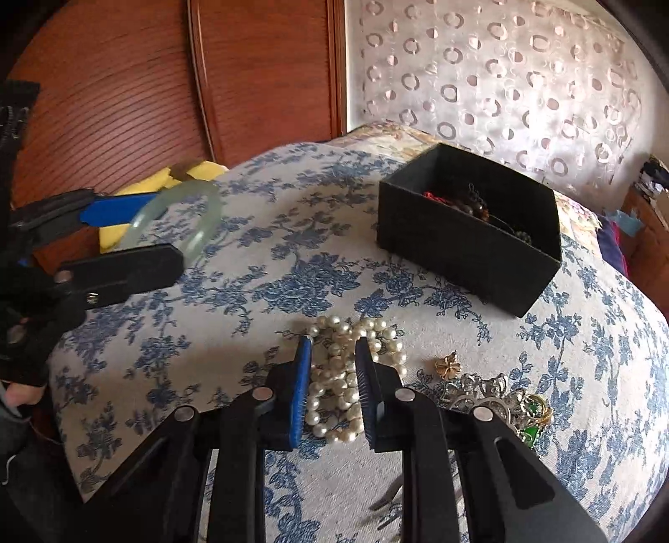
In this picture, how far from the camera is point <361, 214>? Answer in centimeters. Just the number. 23.1
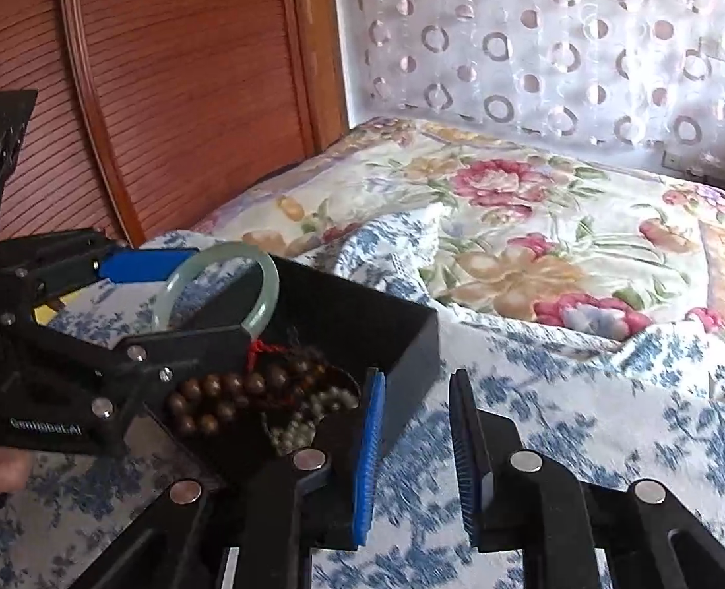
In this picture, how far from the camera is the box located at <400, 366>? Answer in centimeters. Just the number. 17.7
